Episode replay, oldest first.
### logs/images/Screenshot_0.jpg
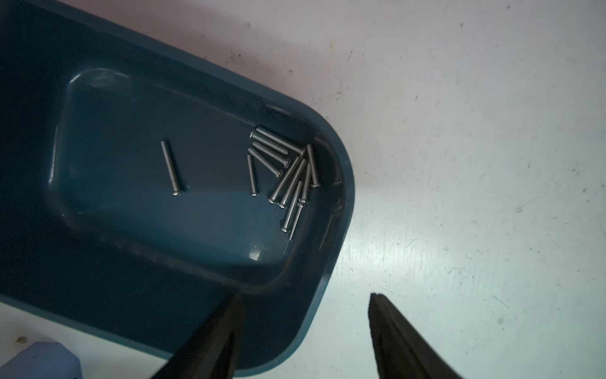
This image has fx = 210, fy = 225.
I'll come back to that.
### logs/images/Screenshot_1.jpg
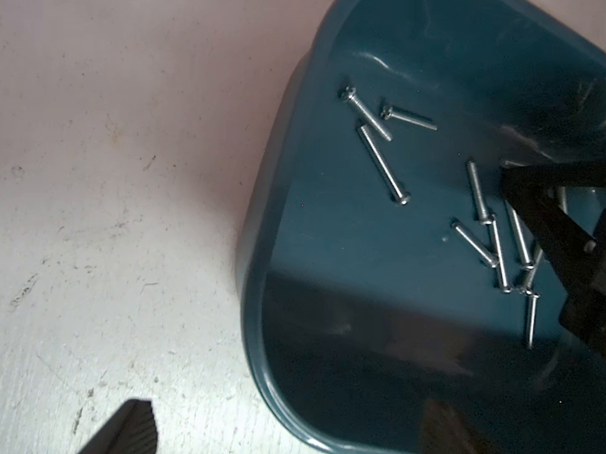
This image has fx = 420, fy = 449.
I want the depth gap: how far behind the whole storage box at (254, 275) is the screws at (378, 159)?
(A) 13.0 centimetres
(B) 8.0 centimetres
B
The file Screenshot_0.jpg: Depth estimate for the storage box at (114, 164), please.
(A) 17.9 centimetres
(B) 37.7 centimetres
A
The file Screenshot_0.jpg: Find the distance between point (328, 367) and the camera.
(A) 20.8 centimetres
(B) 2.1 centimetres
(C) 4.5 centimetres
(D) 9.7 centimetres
A
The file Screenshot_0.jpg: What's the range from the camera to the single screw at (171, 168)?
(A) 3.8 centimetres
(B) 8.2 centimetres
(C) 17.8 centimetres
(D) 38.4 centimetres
C
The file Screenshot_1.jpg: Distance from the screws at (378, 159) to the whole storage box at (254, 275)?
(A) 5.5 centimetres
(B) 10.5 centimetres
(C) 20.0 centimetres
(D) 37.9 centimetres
B
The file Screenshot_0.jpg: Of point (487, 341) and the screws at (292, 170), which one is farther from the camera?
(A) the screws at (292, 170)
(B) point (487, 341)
B
